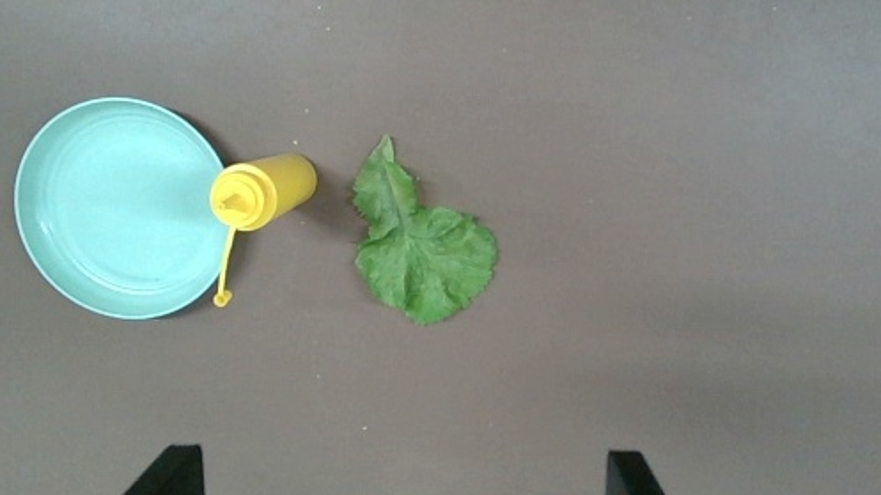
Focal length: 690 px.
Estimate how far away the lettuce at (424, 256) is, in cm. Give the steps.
Physical size ≈ 14.6 cm
Endpoints: (353, 190), (472, 300)
Size in the image = √((472 − 353)² + (300 − 190)²) = 162 px
Distance = focal length × physical size / size in the image = 690 × 14.6 / 162 = 62.2 cm
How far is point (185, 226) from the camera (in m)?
0.62
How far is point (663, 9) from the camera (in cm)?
58.7
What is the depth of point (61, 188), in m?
0.62
